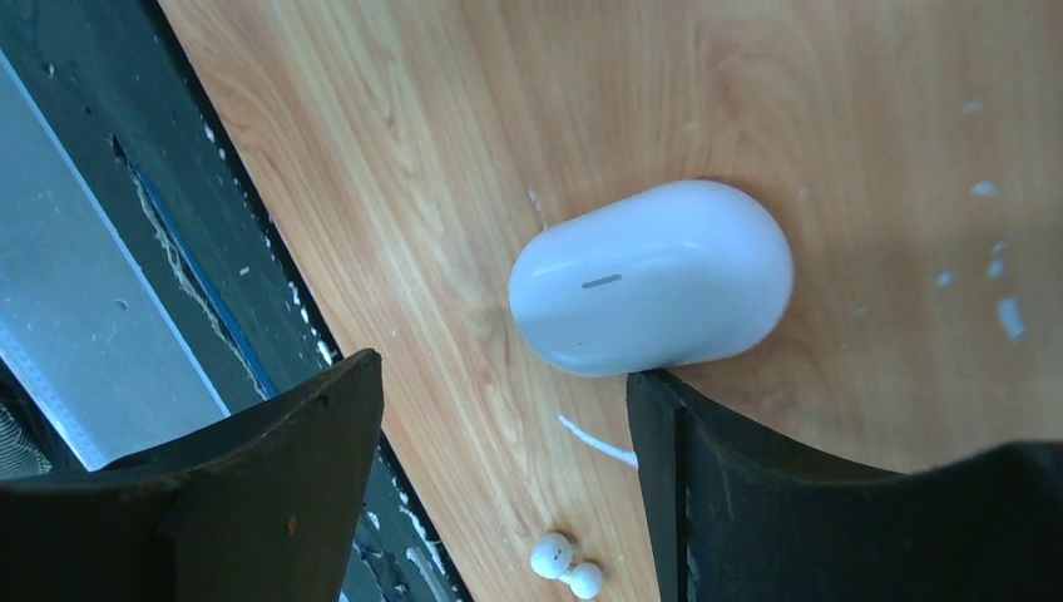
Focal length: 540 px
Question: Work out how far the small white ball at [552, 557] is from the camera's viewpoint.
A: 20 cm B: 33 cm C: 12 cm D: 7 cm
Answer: A

